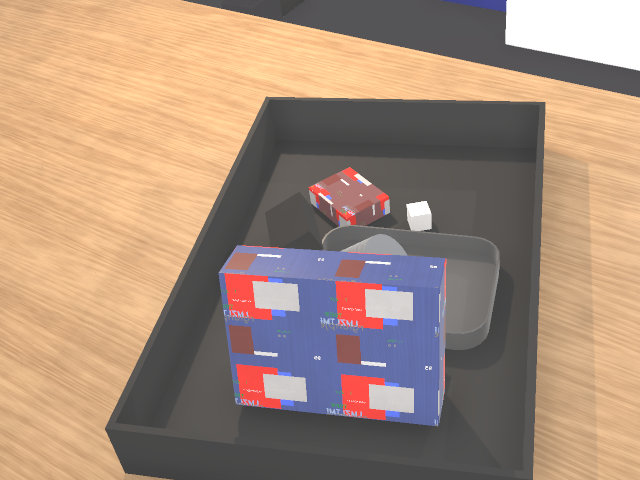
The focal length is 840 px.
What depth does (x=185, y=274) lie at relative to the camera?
968 millimetres

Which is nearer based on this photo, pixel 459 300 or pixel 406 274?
pixel 406 274

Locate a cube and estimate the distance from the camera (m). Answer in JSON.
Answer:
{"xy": [419, 216], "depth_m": 1.075}

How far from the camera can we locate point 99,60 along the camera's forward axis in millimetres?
1558

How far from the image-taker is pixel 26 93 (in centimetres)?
149.3

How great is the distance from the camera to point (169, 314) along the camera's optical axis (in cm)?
92.8

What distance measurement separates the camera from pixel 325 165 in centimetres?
122.3

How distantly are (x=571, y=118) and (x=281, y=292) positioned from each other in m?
0.642

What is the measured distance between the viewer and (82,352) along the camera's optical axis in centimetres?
99.7

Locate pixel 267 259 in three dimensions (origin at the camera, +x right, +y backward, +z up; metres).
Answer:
(-0.052, -0.835, -0.019)

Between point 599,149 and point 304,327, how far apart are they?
0.583 metres

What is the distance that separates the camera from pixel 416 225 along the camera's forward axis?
1083 mm

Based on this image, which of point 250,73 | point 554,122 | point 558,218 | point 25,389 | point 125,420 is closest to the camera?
point 125,420

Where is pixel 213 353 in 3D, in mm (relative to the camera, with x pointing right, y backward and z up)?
(-122, -968, -130)

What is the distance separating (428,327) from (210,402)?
0.270 metres

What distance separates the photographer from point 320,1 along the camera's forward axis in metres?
3.162

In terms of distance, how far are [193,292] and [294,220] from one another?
157mm

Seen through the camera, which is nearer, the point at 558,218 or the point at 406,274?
the point at 406,274
